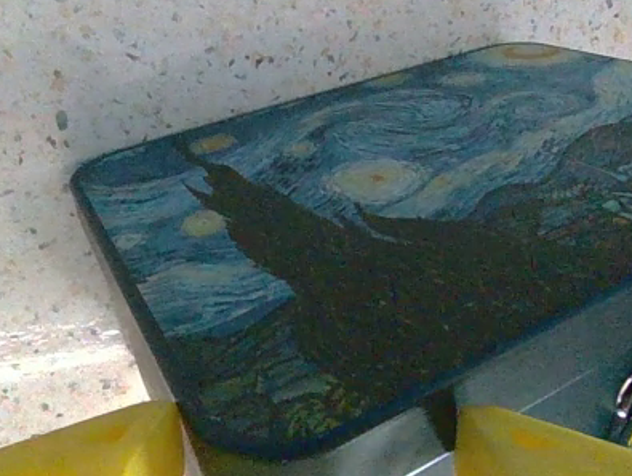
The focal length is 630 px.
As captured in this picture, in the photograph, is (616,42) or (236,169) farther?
(616,42)

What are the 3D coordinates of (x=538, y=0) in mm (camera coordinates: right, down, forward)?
(86, -92, 238)

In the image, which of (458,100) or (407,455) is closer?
(407,455)

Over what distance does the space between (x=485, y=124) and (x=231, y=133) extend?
0.07 meters

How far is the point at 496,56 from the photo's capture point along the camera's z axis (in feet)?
0.71

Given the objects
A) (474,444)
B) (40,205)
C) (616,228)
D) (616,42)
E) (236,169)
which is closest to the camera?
(474,444)

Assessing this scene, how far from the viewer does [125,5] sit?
0.17m

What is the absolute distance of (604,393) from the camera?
4.35 inches

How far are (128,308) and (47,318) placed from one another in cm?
9.2

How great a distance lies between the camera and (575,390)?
0.343ft

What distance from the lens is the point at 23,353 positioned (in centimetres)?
19.1

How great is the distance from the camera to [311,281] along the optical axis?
10.9 centimetres

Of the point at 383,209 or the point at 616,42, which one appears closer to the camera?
the point at 383,209

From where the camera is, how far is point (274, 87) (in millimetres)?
199

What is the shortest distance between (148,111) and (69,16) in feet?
0.11

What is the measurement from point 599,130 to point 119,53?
0.422 ft

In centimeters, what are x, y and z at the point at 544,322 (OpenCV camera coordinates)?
(3.4, 1.2, 9.3)

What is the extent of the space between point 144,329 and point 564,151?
100 millimetres

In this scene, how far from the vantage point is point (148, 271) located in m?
0.12

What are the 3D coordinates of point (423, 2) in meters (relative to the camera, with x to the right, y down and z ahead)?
(0.037, -0.082, 0.214)

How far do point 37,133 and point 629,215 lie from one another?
14.8 centimetres

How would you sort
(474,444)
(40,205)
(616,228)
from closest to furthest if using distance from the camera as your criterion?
(474,444) < (616,228) < (40,205)

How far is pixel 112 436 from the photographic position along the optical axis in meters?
0.08
